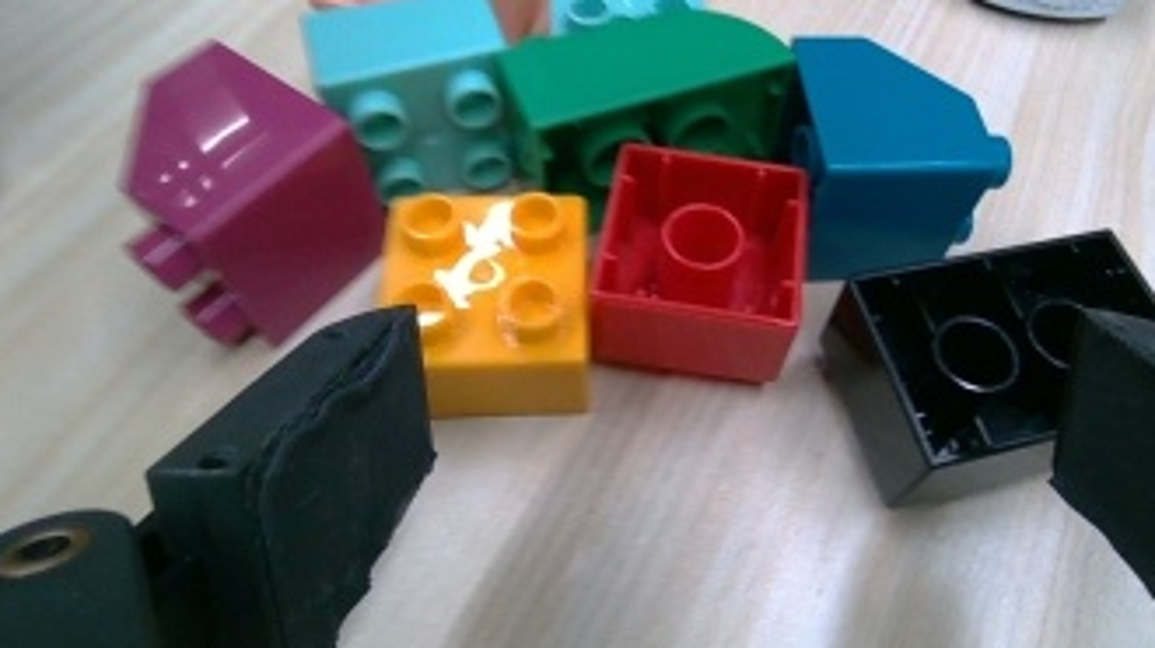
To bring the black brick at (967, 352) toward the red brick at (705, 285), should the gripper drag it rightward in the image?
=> no
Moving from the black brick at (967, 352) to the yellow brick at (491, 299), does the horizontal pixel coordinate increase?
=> no
